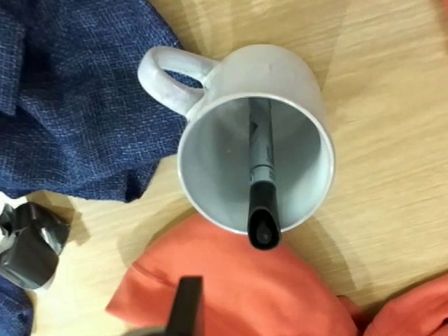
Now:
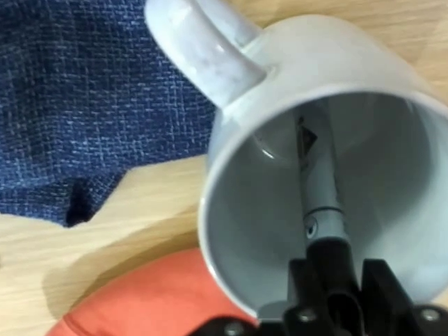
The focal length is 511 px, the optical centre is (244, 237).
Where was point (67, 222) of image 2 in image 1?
[126, 200]
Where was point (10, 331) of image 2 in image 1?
[101, 282]
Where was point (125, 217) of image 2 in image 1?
[163, 193]
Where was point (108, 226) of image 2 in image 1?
[153, 200]
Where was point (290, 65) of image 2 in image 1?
[218, 88]
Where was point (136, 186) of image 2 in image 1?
[167, 171]
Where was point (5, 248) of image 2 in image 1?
[91, 223]
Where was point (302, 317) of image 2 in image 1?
on the gripper
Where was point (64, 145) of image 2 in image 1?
[117, 150]
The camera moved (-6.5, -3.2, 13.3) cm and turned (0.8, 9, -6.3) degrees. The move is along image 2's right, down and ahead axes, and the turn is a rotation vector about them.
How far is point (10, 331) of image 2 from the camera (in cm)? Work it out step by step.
Match in image 1: (101, 282)
Lens distortion: small
With the camera's turn undone = (101, 282) rotated by (-0.8, -9, 6.3) degrees = (5, 271)
Parallax in y = 271 - 331 = -60 px
Pixels from centre = 271 - 237 = 34 px
Depth = (focal length * move down - pixels from centre * move ahead) / parallax = (511 * (-3.2) - 34 * 13.3) / (-60) = (-1635.2 - 452.2) / (-60) = -2087.4 / (-60) = 34.8 cm
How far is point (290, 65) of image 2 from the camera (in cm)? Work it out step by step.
Match in image 1: (218, 88)
Lens distortion: small
With the camera's turn undone = (218, 88) rotated by (-0.8, -9, 6.3) degrees = (153, 87)
Parallax in x = 153 - 290 = -137 px
Pixels from centre = 153 - 244 = -91 px
Depth = (focal length * move right - pixels from centre * move ahead) / parallax = (511 * (-6.5) - (-91) * 13.3) / (-137) = (-3321.5 - (-1210.3)) / (-137) = -2111.2 / (-137) = 15.4 cm
